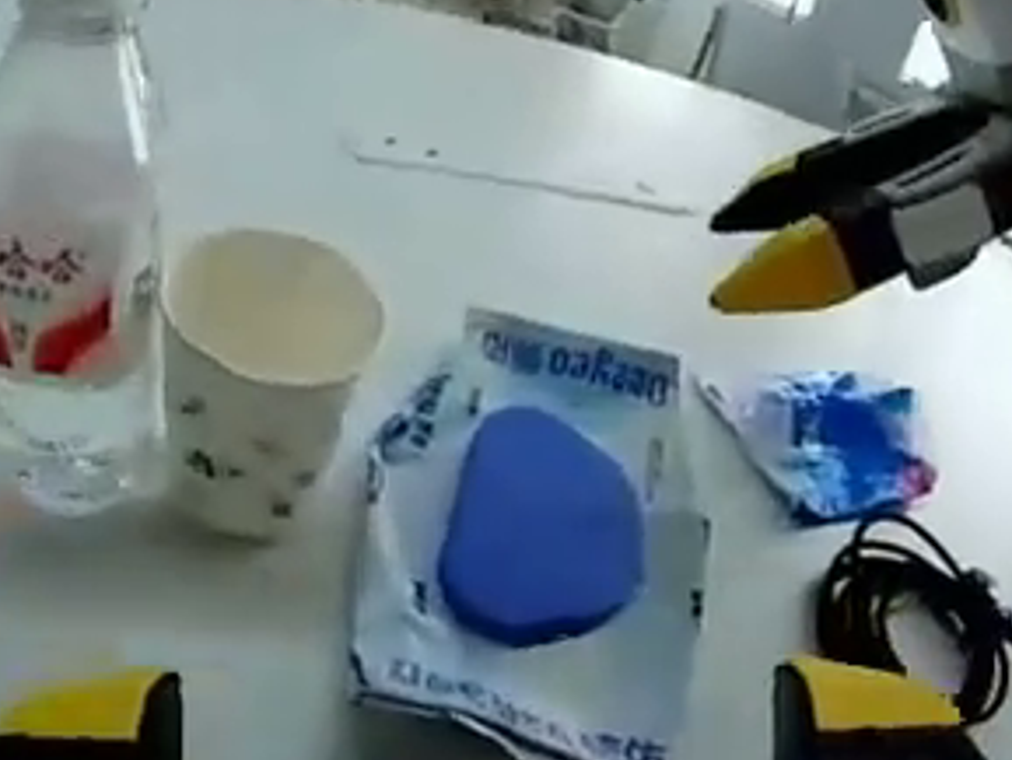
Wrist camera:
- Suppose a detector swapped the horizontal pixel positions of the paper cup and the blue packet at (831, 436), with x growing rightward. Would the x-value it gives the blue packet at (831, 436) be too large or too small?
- too small
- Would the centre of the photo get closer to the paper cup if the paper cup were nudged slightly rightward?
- yes
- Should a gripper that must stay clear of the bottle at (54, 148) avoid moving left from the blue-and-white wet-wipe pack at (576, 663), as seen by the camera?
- yes
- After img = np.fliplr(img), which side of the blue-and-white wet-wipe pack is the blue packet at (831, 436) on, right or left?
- left
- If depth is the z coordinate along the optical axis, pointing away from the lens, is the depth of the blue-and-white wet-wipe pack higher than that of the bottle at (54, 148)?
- yes
